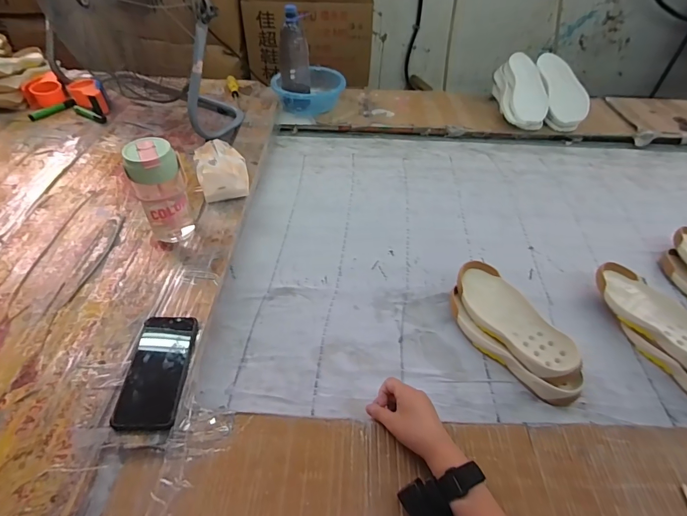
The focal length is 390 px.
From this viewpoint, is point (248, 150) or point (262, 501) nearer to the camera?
point (262, 501)

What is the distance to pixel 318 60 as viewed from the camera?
200.5cm

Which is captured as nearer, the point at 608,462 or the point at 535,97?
the point at 608,462

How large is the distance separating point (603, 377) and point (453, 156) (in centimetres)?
65.6

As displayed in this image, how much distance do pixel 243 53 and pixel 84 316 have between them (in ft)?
5.766

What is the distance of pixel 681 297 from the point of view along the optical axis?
0.748m

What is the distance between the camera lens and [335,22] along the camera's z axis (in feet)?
6.118

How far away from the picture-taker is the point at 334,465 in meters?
0.486

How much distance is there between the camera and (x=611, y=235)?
0.851 meters

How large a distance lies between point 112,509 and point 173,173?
47.9 centimetres

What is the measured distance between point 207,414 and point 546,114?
3.850 feet

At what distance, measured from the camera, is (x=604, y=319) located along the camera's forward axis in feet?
2.263

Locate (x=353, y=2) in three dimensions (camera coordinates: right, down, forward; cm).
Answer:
(4.8, -121.5, 183.4)

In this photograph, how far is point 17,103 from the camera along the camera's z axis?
3.482 ft

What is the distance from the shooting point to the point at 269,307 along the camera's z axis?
69.8cm

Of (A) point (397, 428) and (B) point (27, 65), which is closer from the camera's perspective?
(A) point (397, 428)

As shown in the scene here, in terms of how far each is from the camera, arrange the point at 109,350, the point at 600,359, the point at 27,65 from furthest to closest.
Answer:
the point at 27,65
the point at 600,359
the point at 109,350

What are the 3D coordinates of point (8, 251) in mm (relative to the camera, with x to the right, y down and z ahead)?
(-622, -13, 704)

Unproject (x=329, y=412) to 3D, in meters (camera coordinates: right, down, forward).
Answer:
(-0.021, 0.226, 0.563)

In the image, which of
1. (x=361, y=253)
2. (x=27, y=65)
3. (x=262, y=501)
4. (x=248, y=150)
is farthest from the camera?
(x=27, y=65)

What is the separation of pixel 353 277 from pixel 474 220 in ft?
1.092

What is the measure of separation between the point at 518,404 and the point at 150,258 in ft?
2.185

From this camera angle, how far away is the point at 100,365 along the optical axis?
55.8 centimetres
